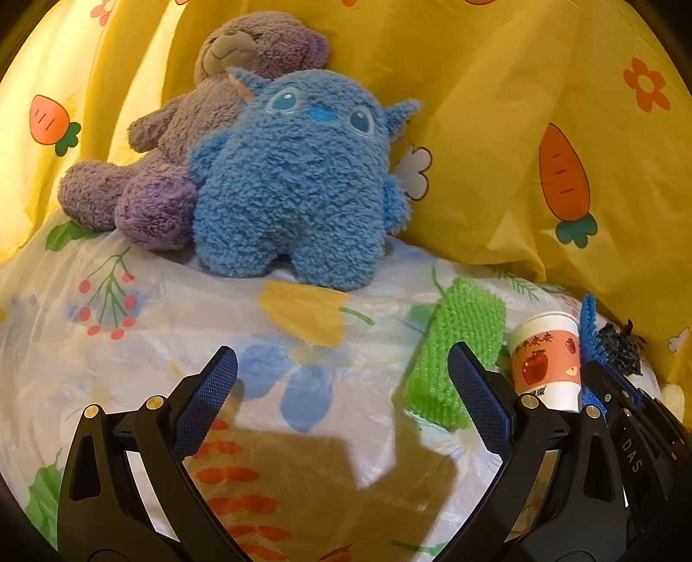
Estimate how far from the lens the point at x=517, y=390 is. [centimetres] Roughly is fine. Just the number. 14
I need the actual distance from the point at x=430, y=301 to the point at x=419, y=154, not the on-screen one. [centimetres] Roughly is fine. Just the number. 14
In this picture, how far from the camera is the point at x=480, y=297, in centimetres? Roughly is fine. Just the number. 20
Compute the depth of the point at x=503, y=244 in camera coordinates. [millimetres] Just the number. 232
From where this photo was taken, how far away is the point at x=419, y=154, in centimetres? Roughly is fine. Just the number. 23
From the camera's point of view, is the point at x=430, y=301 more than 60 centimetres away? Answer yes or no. No
